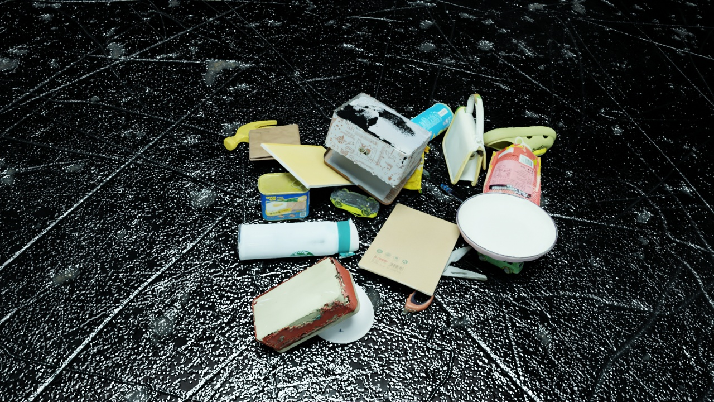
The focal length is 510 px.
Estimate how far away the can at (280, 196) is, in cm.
103.2
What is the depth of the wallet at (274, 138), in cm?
114.5
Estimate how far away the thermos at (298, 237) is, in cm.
97.1
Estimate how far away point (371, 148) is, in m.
0.974
